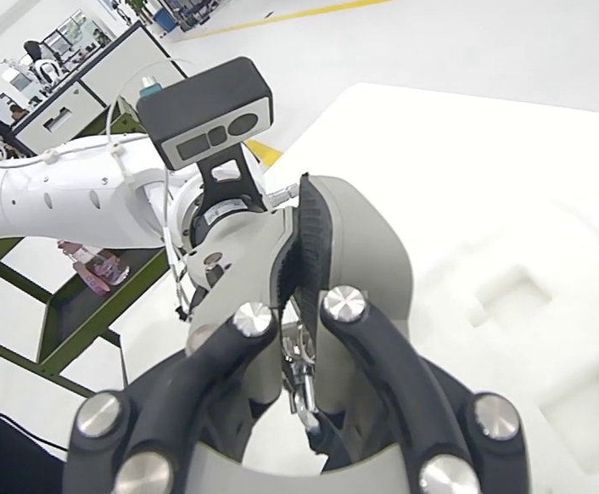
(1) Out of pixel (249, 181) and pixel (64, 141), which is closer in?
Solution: pixel (249, 181)
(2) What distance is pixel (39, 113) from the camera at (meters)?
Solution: approx. 1.51 meters
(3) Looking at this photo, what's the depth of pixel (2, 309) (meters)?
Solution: approx. 2.79 meters
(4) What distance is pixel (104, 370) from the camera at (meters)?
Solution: approx. 1.66 meters
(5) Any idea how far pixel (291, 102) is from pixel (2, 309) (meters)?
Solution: approx. 2.37 meters
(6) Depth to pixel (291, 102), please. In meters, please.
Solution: approx. 2.38 meters
